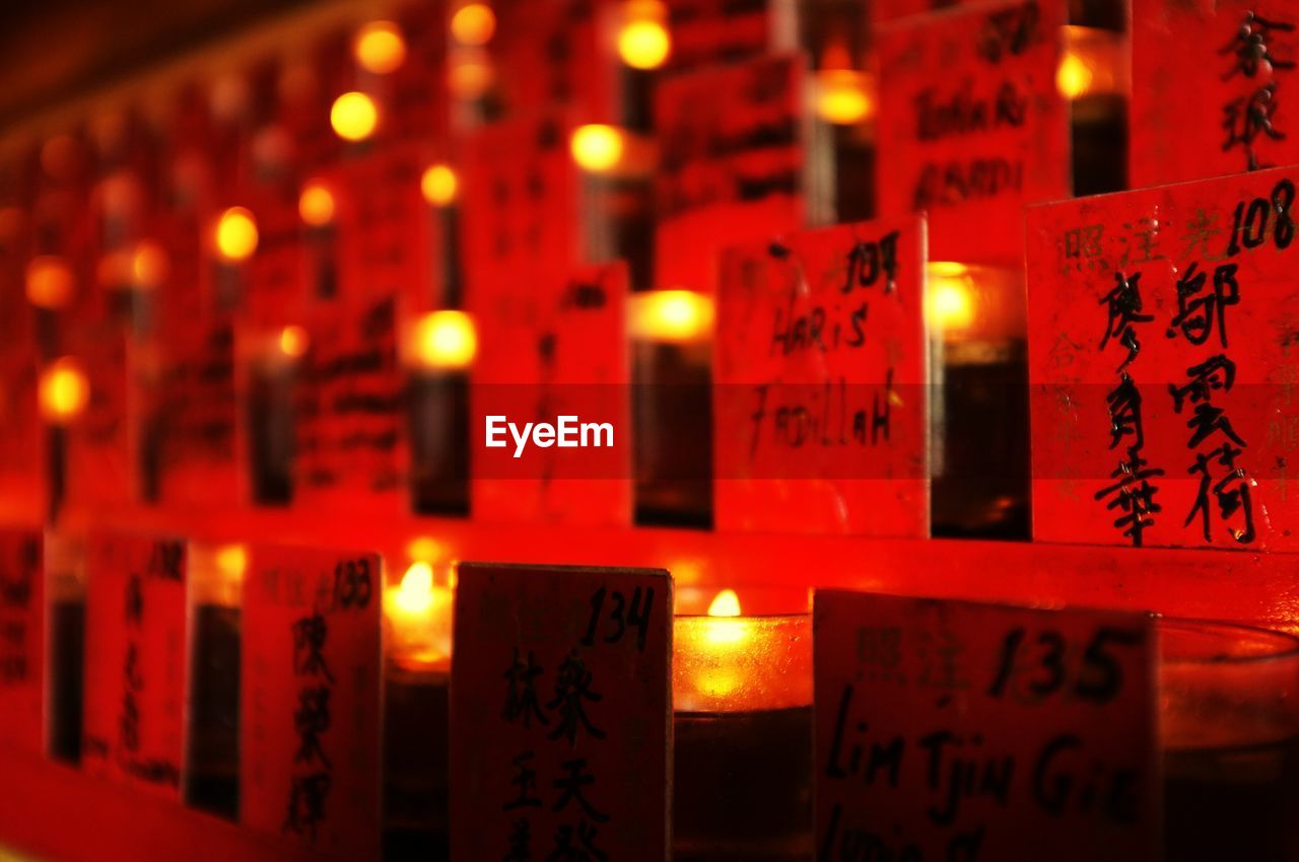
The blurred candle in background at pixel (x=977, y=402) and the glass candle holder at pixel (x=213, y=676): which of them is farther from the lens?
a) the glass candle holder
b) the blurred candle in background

a) the glass candle holder

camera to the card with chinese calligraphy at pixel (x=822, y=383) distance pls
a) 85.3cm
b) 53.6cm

b) 53.6cm

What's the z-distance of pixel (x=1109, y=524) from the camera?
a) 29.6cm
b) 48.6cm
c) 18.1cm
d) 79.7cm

b) 48.6cm

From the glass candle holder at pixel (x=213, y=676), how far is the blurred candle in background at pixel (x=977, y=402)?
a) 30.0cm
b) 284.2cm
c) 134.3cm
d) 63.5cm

a) 30.0cm

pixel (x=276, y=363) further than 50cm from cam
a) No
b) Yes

b) Yes

